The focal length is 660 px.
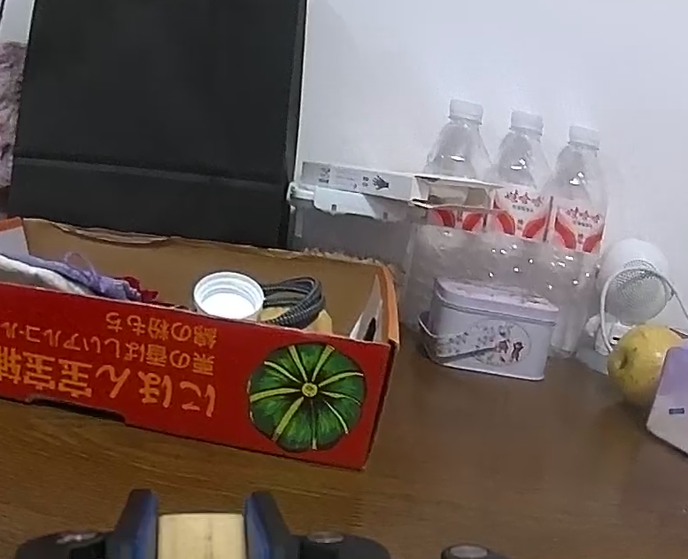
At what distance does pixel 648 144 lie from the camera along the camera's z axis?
637mm

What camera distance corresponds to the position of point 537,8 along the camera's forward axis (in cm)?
61.7

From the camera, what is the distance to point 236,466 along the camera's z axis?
1.038ft

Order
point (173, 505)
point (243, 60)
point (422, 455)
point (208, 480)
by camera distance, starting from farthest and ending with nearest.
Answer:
point (243, 60), point (422, 455), point (208, 480), point (173, 505)

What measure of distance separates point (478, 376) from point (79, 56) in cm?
44.0

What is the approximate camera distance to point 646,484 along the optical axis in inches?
14.78

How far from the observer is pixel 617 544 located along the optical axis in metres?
0.30

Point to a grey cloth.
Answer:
(5,267)

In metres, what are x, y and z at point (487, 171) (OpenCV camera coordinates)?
(0.145, -0.108, 0.641)

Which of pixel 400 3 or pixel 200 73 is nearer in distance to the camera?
pixel 200 73

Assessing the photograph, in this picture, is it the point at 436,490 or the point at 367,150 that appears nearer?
the point at 436,490

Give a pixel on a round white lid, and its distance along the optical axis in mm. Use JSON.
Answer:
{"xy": [227, 293], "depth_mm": 388}

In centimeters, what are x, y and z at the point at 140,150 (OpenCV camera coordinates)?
(-17.2, -11.4, 54.3)

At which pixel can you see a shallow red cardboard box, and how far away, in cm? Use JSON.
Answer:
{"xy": [129, 368], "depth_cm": 32.6}

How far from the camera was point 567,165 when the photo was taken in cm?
62.6

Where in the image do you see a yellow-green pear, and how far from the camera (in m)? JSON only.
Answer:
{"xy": [638, 364], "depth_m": 0.496}

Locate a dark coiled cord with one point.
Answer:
(293, 298)

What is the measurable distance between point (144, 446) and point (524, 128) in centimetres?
47.0

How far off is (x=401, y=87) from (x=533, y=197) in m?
0.17

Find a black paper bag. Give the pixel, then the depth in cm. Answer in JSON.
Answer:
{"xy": [165, 85], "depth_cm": 53.4}

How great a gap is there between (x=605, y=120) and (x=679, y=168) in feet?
0.33

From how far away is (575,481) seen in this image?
1.195 ft

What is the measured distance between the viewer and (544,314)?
53.7 cm
